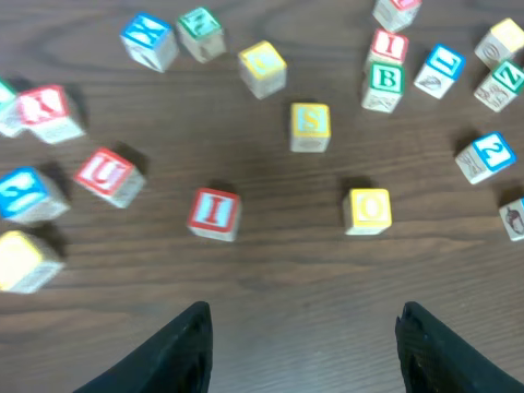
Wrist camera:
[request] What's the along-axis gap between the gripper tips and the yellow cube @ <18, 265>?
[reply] 116 mm
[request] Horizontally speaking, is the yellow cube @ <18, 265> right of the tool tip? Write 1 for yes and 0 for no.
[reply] 0
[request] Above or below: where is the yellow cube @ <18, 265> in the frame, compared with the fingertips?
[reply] above
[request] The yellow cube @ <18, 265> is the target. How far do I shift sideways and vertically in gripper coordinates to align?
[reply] 187 mm to the left, then 70 mm down
